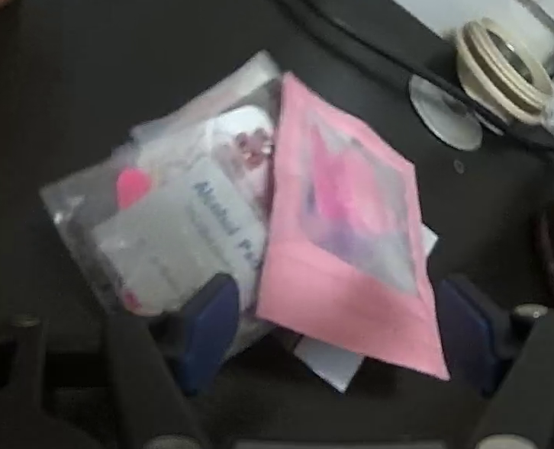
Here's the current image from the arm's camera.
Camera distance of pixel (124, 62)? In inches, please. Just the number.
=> 9.2
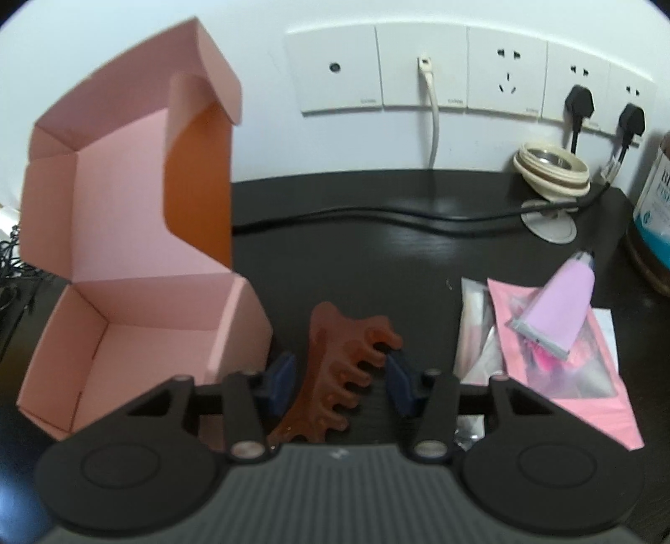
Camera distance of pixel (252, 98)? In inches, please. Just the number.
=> 11.0
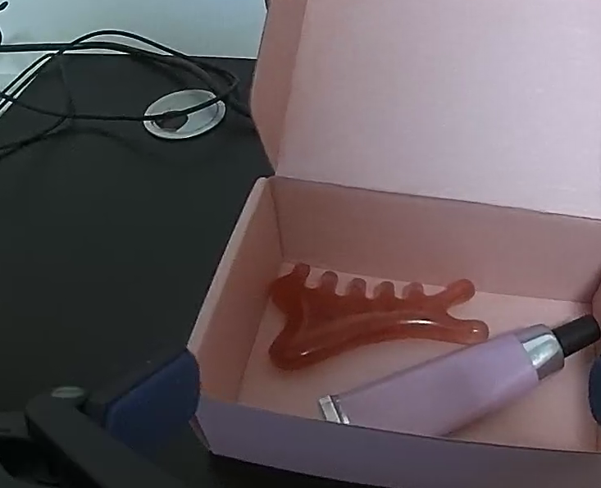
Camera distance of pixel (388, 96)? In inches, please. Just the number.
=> 10.7
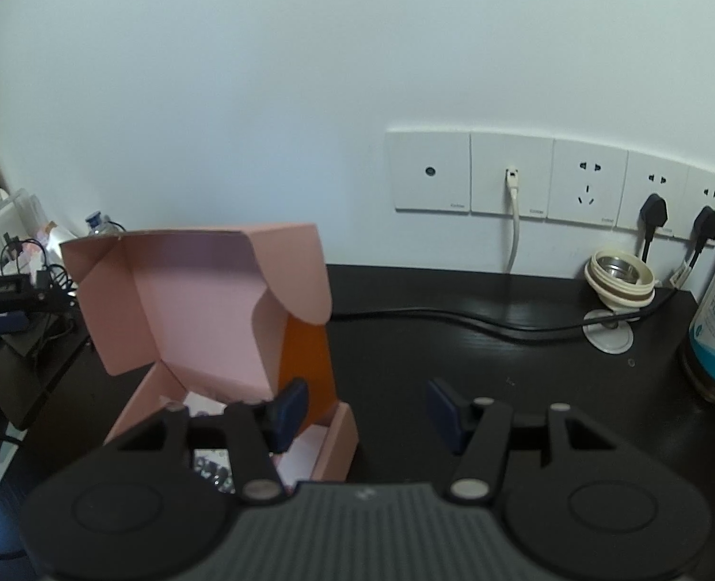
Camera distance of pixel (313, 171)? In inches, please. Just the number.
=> 15.5
